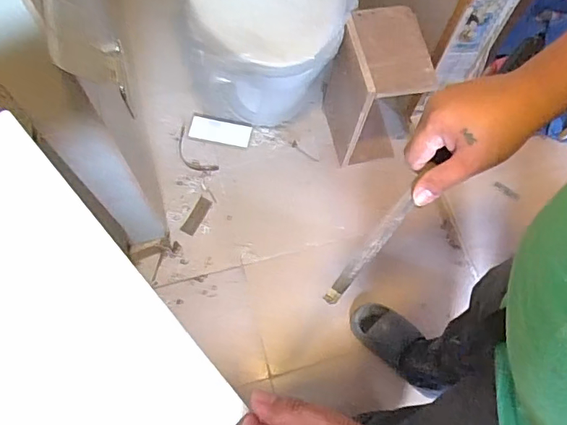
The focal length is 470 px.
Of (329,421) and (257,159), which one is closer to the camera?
(329,421)

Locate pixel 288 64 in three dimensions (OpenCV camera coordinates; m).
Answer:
(0.012, -0.325, 1.031)

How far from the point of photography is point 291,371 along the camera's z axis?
1.234 m

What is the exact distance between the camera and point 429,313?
1289mm

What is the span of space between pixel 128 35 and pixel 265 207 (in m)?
0.752

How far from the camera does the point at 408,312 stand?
1.295 meters

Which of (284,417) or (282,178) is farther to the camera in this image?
(282,178)

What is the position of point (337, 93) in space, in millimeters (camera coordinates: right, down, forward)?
(150, -330, 1302)

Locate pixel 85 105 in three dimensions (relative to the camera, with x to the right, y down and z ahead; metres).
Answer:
(-0.312, -0.169, 0.739)

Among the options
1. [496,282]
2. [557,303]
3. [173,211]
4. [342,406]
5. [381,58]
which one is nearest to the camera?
[557,303]

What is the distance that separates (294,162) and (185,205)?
13.79 inches

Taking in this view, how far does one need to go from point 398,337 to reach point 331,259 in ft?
0.913

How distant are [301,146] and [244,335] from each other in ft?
1.923

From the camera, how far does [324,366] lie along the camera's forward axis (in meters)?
1.251

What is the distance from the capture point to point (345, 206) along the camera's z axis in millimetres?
1380

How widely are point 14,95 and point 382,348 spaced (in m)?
0.963

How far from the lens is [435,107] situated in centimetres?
40.3

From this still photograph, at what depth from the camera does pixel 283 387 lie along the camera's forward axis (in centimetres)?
121.7

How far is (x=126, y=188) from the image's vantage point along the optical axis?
996mm

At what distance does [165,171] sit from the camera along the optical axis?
1.403 metres

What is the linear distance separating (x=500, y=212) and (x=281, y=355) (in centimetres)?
73.1

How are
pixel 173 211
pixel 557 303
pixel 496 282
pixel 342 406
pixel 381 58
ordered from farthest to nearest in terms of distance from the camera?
1. pixel 173 211
2. pixel 342 406
3. pixel 381 58
4. pixel 496 282
5. pixel 557 303

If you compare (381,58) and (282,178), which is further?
(282,178)
